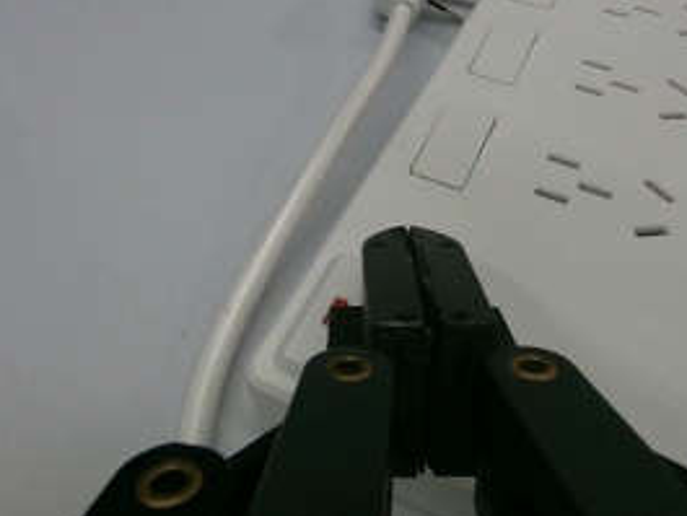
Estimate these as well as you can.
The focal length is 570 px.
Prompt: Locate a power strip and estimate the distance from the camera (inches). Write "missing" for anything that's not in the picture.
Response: (589, 164), 5.4 inches

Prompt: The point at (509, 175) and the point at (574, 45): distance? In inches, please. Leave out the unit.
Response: 2.4

